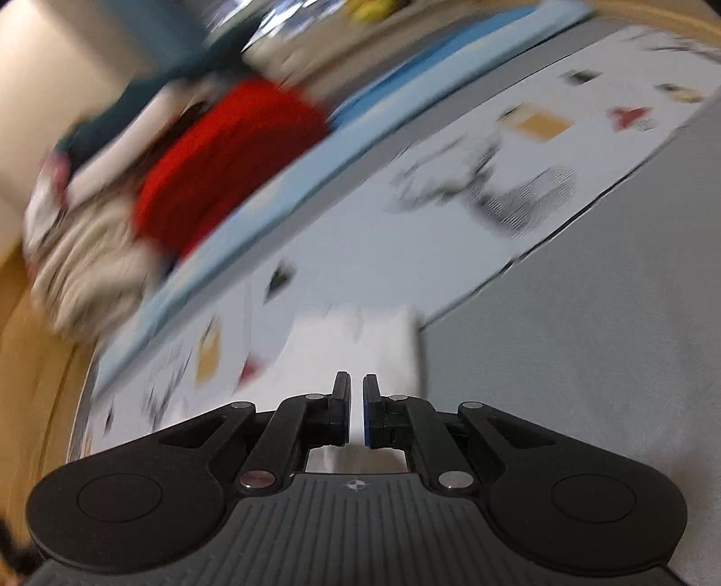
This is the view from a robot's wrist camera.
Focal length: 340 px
<question>Distance from camera to the spot at [143, 150]: does it exceed 30 cm?</question>
<answer>yes</answer>
<question>I need to know: is the spot at [351, 482] over 10 cm from the camera?</question>
<answer>no</answer>
<question>The spot at [121, 101]: less than 50 cm from camera?</question>
<answer>no</answer>
<question>From where this photo was taken, how far away is the spot at [565, 516], in centimeters?</question>
<answer>4.1 cm</answer>
<question>What distance is the spot at [517, 130] from the camera at, in centimeters?</question>
<answer>39.6 cm</answer>
<question>Between the spot at [386, 107] and the spot at [517, 130], what's the distance, in centimeters?</question>
<answer>34.8 cm</answer>
<question>Depth to the spot at [97, 406], please. Give it in centimeters.</question>
<answer>78.2 cm</answer>
<question>The spot at [386, 107] — depth, in centimeters?</question>
<answer>64.5 cm</answer>
